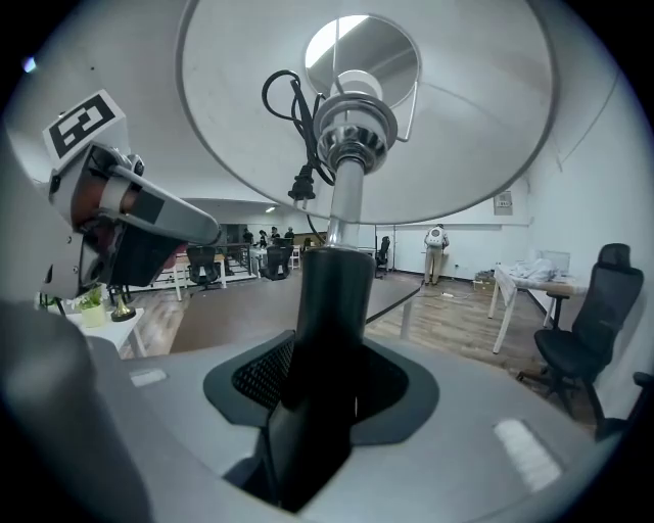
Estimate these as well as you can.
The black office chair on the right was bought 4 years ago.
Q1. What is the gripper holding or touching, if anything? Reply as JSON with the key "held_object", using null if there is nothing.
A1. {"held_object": "lamp"}

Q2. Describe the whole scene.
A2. A wide fisheye view shows a large, mostly white room with a wood-look floor, tables and black office chairs. A big pale lamp shade on a metal and black stem fills the middle of the view, with a black power cord hanging beside it. Several people are in the background, and a robotic device with a black-and-white square marker is on the left.

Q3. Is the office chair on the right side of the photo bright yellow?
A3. No, that office chair is black.

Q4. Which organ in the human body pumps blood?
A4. The heart

Q5. What's the camera's distance to the surface at 410,240? (Unit: m) Number only.
A5. 3.8

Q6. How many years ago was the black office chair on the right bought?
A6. It was bought 4 years ago.

